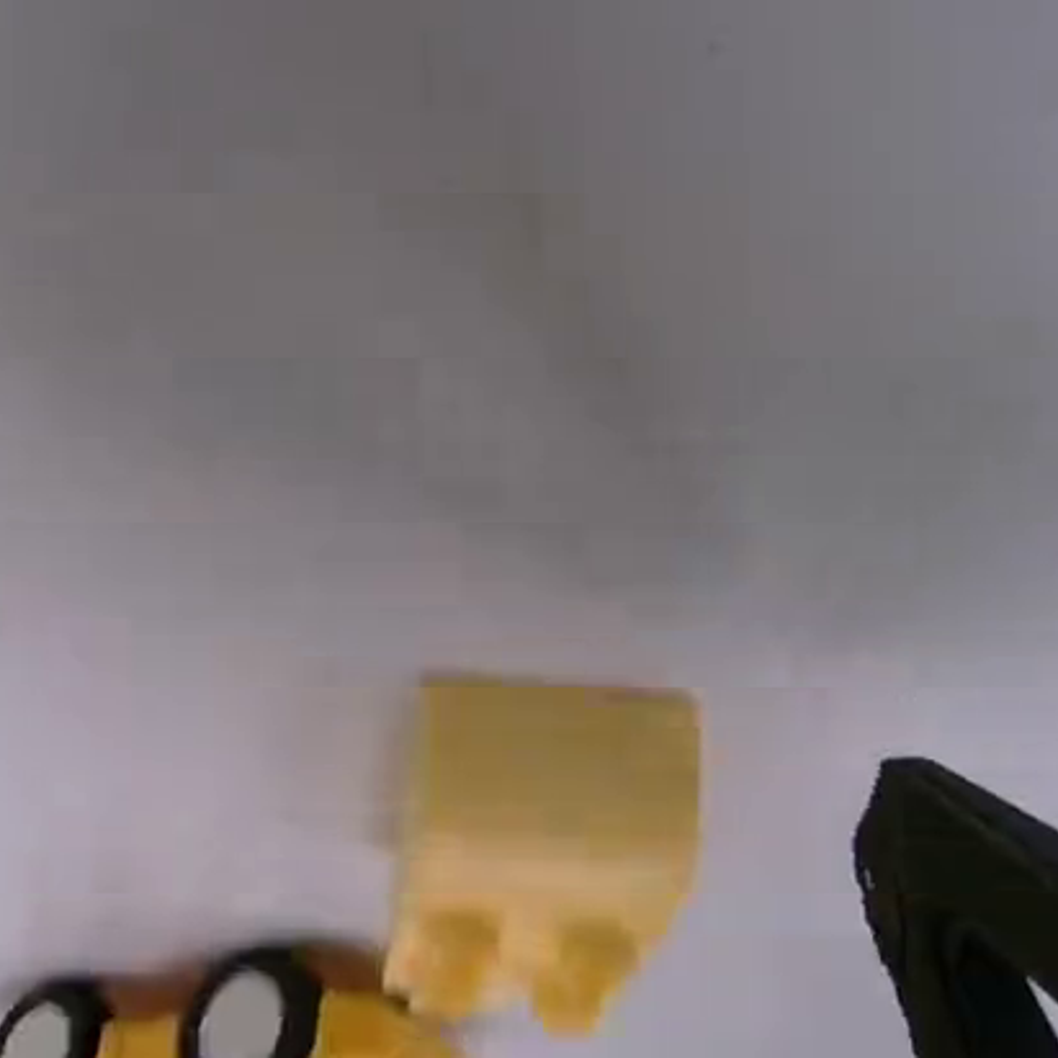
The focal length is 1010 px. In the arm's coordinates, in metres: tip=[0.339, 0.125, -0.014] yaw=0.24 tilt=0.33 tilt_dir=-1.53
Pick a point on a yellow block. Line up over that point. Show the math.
Yellow block: pixel (552, 830)
Spot straight below the gripper: (402, 608)
Gap right in the picture ≈ 0.018 m
Gap up in the picture ≈ -0.018 m
Picture right, in the arm's axes = (cos(yaw), sin(yaw)) = (cos(0.24), sin(0.24)) = (0.971, 0.238)
Picture up, in the arm's axes = (-sin(yaw), cos(yaw)) = (-0.238, 0.971)
Move = gap right * picture right + gap up * picture up = 0.018 * (0.971, 0.238) + (-0.018) * (-0.238, 0.971) = (0.022, -0.013) m
New position = tip + move = (0.339, 0.125) + (0.022, -0.013) = (0.361, 0.112) m
Distance to move = sqrt(0.022^2 + (-0.013)^2) = 0.026 m
Lined up already (within 0.02 m)? 0.026 >= 0.02, so no
